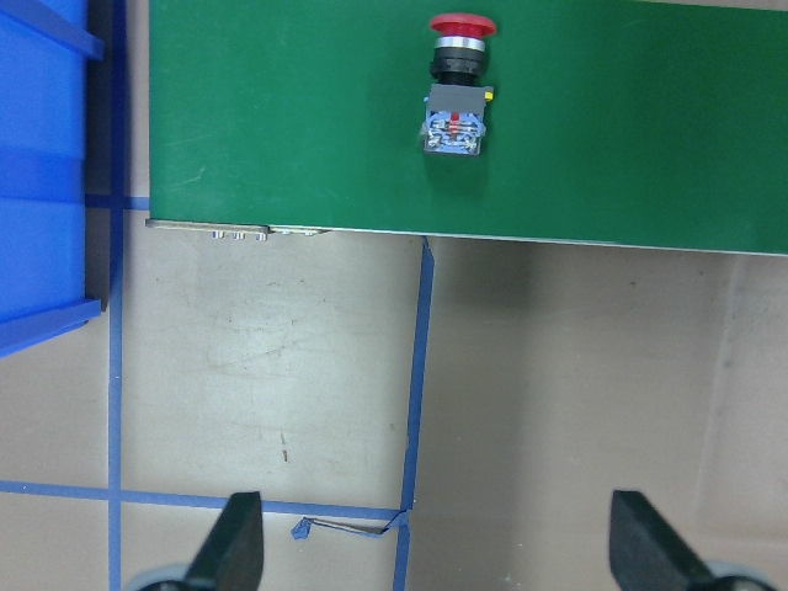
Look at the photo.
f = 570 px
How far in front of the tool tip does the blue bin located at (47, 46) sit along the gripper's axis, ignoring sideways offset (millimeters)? 223mm
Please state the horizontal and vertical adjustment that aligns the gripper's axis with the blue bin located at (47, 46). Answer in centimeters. left 23.7cm, then up 19.4cm
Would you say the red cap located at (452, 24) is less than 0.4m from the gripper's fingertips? yep
